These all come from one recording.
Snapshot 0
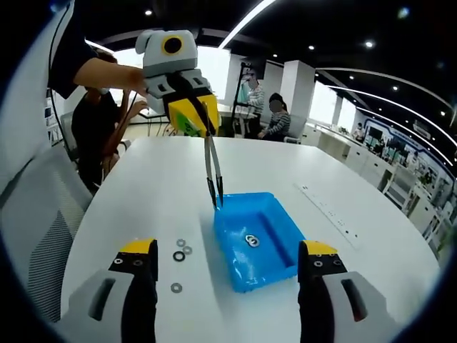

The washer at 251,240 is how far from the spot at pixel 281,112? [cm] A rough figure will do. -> 208 cm
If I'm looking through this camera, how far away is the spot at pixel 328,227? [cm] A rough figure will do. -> 29 cm
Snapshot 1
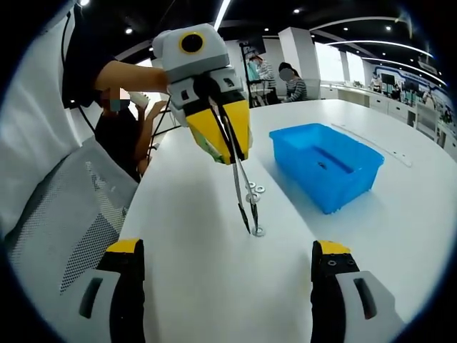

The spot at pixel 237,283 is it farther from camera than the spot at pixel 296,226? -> no
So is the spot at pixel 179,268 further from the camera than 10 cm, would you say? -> yes
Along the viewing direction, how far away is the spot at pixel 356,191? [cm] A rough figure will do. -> 14 cm
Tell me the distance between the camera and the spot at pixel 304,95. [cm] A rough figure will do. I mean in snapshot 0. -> 346 cm
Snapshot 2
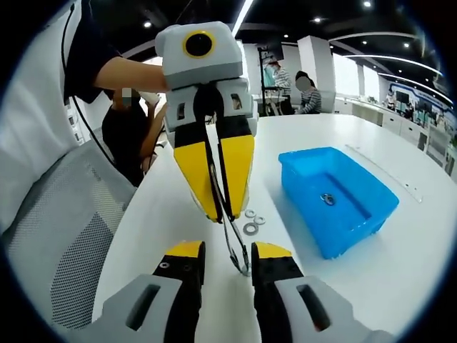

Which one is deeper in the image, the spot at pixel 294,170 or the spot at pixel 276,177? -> the spot at pixel 276,177
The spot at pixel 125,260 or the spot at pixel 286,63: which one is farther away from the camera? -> the spot at pixel 286,63
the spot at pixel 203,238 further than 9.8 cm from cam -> yes
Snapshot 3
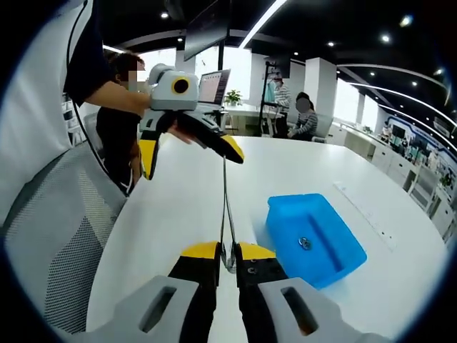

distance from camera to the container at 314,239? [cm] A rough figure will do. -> 22 cm
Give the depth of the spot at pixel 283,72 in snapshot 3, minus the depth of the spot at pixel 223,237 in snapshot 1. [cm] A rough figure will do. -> 127 cm
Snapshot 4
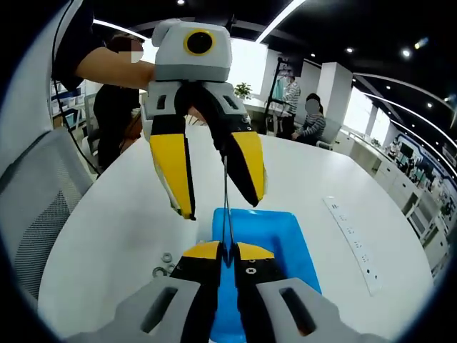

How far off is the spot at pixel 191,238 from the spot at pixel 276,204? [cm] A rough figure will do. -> 19 cm
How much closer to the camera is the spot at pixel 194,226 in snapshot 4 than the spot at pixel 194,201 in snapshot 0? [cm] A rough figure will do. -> 9 cm
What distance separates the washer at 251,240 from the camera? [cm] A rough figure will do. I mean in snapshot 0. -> 24 cm
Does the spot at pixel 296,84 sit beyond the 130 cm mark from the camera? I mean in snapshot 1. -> yes
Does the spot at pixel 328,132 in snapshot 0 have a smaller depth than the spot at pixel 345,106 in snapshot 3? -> yes
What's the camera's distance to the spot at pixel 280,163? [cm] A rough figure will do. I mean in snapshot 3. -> 50 cm
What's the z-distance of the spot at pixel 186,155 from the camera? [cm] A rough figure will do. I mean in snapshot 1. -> 38 cm
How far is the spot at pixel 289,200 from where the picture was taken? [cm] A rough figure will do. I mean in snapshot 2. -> 21 cm
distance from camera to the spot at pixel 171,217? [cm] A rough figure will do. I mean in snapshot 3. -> 26 cm
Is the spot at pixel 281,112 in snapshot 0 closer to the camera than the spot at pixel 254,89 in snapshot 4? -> yes
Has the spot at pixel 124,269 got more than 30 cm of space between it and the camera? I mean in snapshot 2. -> no
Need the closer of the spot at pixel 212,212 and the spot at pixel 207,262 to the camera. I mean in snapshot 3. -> the spot at pixel 207,262
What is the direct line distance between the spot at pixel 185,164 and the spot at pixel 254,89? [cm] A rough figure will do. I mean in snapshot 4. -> 441 cm
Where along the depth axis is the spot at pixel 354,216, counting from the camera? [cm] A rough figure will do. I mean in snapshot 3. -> 27 cm
